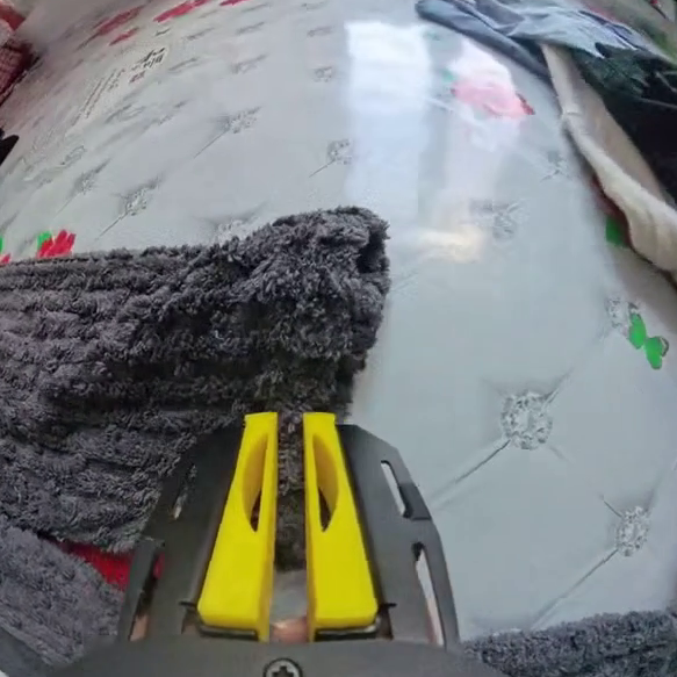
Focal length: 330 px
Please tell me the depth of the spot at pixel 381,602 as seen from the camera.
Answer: roughly 5.2 cm
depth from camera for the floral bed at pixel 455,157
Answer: roughly 25.6 cm
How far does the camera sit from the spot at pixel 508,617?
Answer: roughly 14.1 cm
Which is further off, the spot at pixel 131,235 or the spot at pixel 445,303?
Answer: the spot at pixel 131,235
